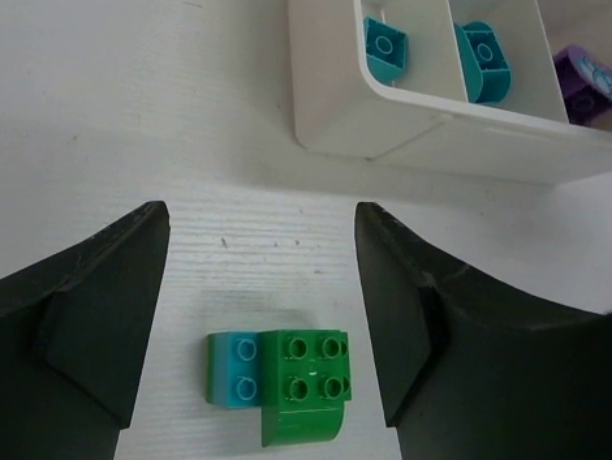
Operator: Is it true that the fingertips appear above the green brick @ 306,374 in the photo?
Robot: Yes.
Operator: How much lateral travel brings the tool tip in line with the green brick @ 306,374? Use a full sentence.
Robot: Compared with the fingertips, the green brick @ 306,374 sits off to the side by 1.4 centimeters to the right.
